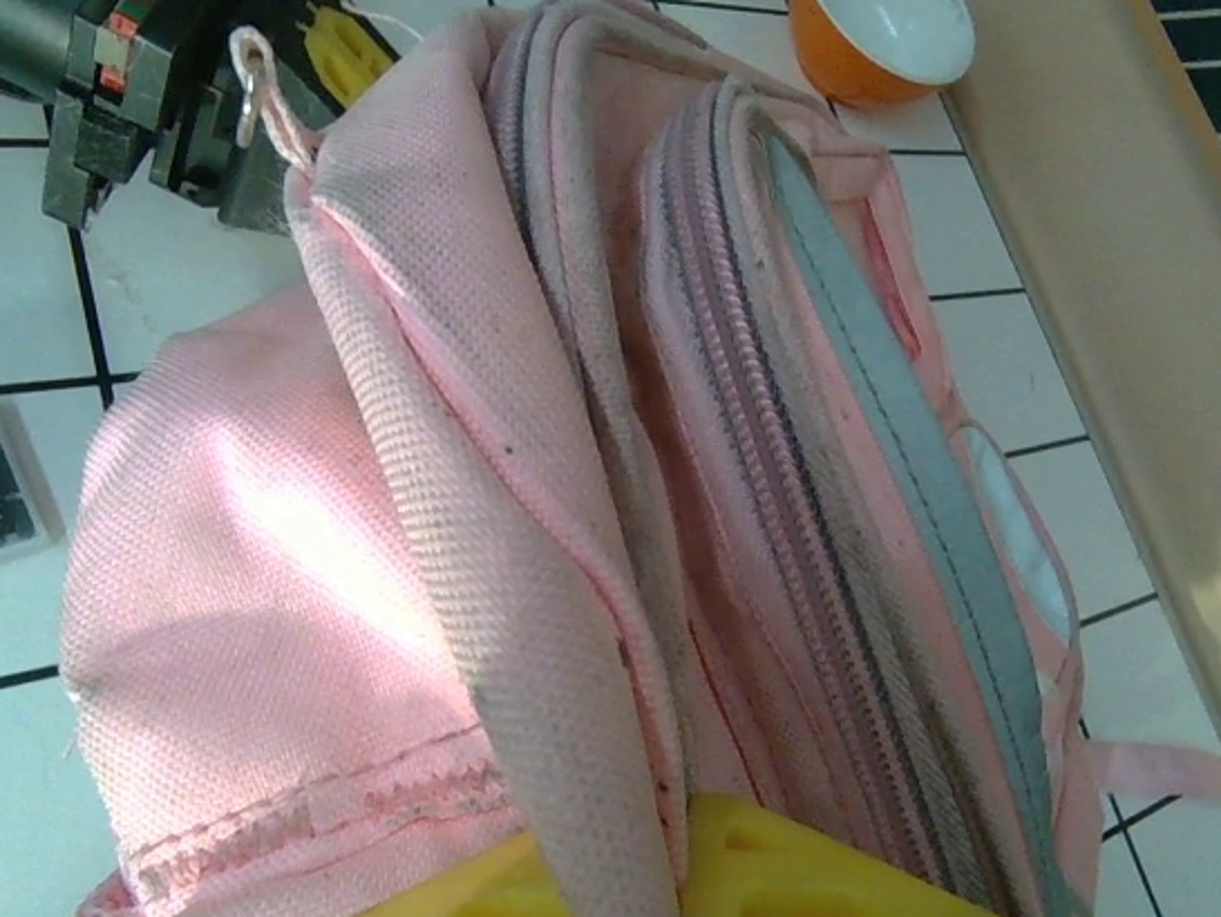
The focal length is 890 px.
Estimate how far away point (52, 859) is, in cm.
26.5
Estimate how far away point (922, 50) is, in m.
0.520
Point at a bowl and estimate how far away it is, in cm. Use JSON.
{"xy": [904, 30], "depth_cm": 52.6}
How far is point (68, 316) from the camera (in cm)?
31.5
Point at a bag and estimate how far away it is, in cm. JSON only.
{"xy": [591, 511], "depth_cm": 7.7}
